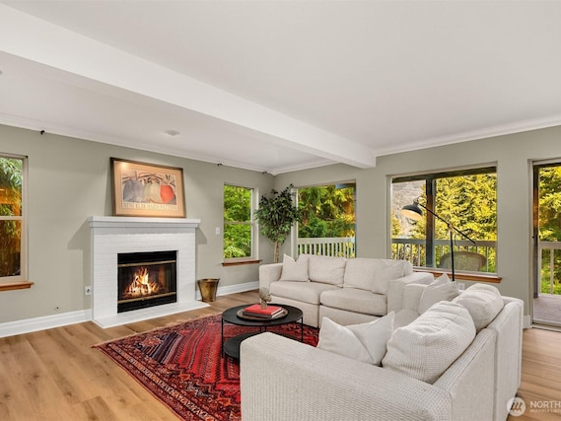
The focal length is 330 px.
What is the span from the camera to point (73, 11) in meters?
1.94

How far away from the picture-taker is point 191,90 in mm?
2808

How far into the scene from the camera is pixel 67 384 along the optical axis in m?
2.56

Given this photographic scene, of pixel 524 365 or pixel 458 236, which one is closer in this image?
pixel 524 365

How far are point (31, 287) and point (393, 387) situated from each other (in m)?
4.29

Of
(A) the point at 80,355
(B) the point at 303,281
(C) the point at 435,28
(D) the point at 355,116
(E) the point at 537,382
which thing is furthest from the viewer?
(B) the point at 303,281

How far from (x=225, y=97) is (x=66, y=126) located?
2.32 m

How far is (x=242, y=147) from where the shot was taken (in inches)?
199

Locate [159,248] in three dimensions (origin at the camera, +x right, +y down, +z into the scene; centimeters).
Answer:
(-179, 57, 491)

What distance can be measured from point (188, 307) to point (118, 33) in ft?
12.4

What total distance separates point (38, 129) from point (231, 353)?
11.3ft

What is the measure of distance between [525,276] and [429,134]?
2.07 m

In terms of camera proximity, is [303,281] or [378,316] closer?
[378,316]

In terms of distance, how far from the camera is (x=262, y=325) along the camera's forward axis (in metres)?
2.82

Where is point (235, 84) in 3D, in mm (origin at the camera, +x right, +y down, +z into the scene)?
(-395, -1102, 2896)

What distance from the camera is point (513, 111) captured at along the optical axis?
11.6 feet

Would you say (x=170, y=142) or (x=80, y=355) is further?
(x=170, y=142)

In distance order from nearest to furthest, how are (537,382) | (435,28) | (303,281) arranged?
1. (435,28)
2. (537,382)
3. (303,281)

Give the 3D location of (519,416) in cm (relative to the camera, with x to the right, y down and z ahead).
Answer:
(155, 134, 215)

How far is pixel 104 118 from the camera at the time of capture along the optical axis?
12.3 ft

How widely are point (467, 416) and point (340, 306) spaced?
2.48 m

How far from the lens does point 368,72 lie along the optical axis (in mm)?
2661

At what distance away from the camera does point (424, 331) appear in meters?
1.37
